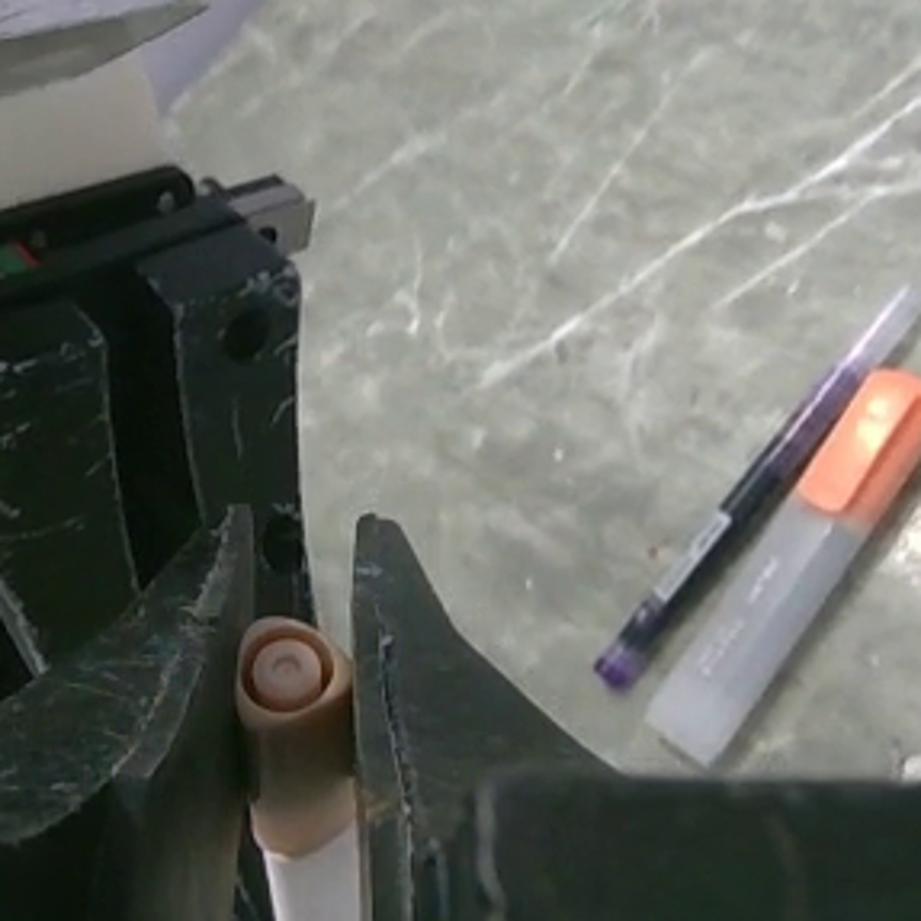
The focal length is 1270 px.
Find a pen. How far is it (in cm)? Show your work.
Position in the image: (774, 473)
Endpoints: (604, 683), (913, 297)
Size in the image = sqrt((913 - 604)**2 + (683 - 297)**2) = 494 px
Physical size ~ 14.0 cm
Depth = focal length * physical size / size in the image = 1270 * 14.0 / 494 = 36.0 cm
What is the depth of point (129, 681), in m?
0.094
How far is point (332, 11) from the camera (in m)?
0.624
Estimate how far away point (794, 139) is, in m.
0.415
